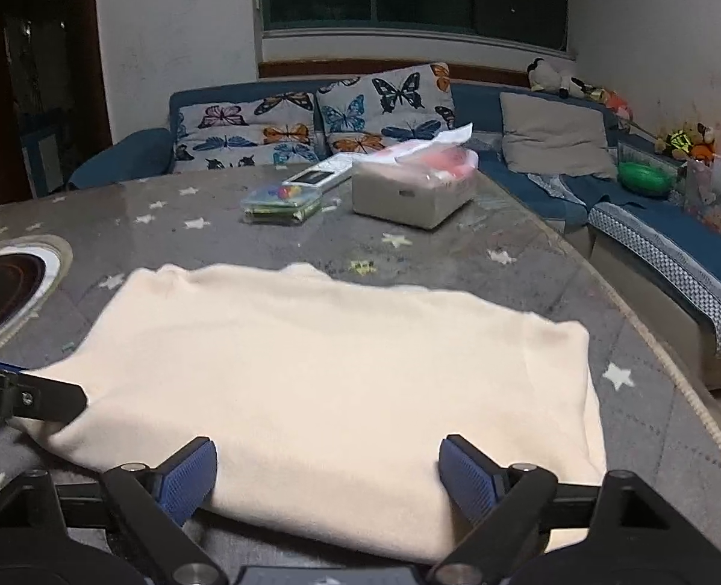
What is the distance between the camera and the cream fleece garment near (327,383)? Its depth is about 19.2cm.
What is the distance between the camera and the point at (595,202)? Its depth is about 159.0cm.
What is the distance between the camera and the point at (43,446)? Its depth is about 16.2cm.
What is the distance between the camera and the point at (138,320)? Its depth is about 23.3cm.
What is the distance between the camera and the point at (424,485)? Its depth is about 14.4cm.
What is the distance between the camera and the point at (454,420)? Its depth is about 17.5cm.
